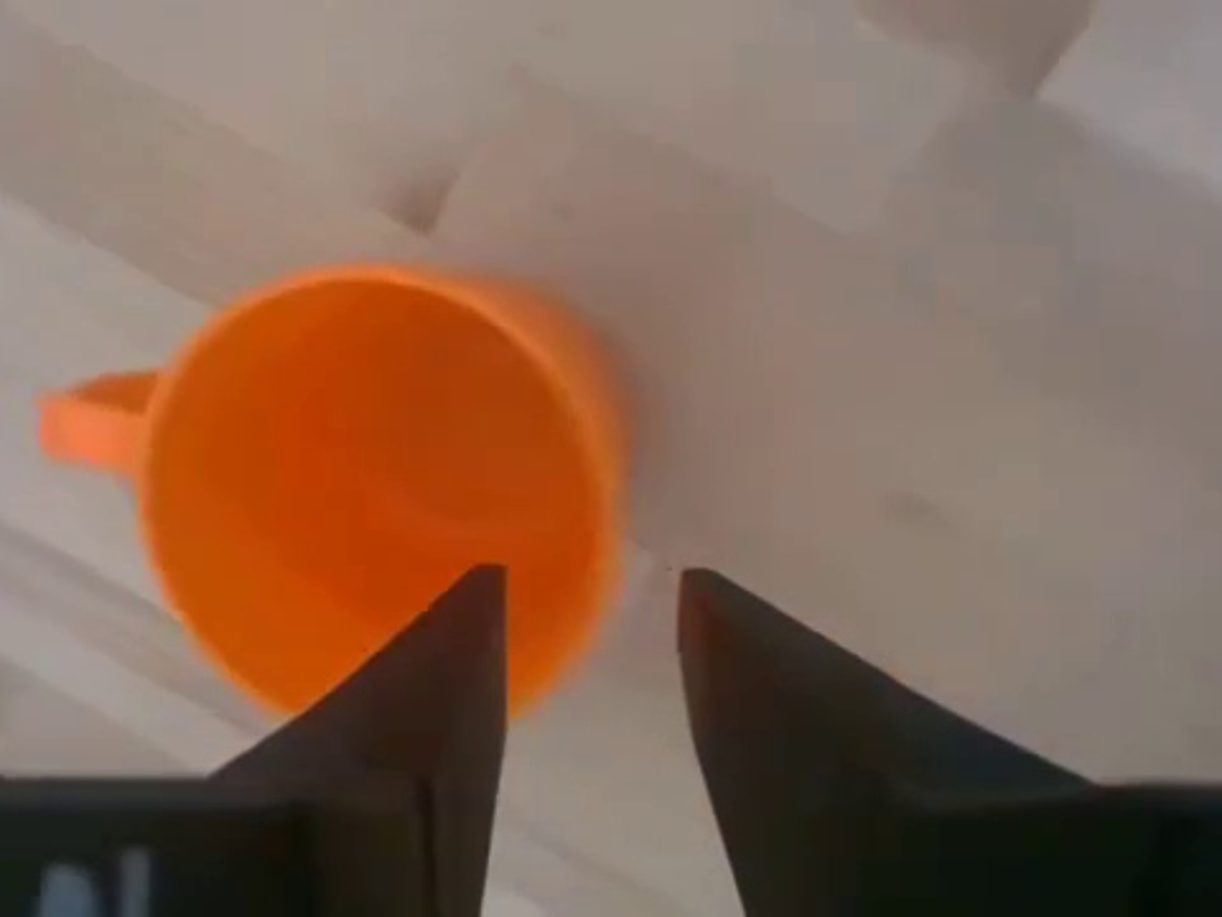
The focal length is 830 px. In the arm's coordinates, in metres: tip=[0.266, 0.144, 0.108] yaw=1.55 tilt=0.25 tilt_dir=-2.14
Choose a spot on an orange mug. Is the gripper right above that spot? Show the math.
Orange mug: pixel (362, 447)
Where the gripper would land: (663, 423)
Gap right in the image: about -0.078 m
Gap up in the image: about -0.006 m
Image right, in the arm's axes = (cos(yaw), sin(yaw)) = (cos(1.55), sin(1.55)) = (0.021, 1.000)
Image up, in the arm's axes = (-sin(yaw), cos(yaw)) = (-1.000, 0.021)
Move = gap right * image right + gap up * image up = -0.078 * (0.021, 1.000) + (-0.006) * (-1.000, 0.021) = (0.004, -0.078) m
Goal = tip + move = (0.266, 0.144) + (0.004, -0.078) = (0.270, 0.066) m
Length of the move = sqrt(0.004^2 + (-0.078)^2) = 0.078 m
Lined up (within 0.02 m)? 0.078 >= 0.02, so no
